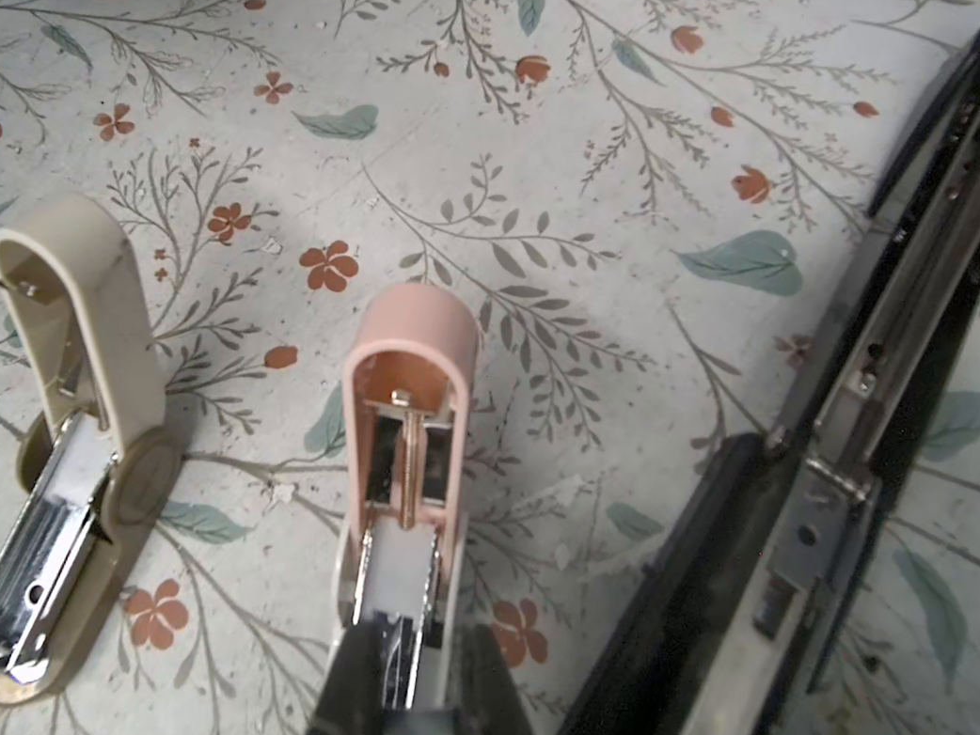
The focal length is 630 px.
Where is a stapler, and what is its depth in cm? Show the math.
Location: (101, 458)
Edges: (55, 689), (97, 204)
Size in the image = √((97 − 55)² + (689 − 204)²) = 487 px
Real size ≈ 10.6 cm
Distance from the camera = focal length × real size ÷ size in the image = 630 × 10.6 ÷ 487 = 13.7 cm
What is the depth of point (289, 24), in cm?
22.9
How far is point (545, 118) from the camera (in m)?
0.206
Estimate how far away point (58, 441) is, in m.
0.152
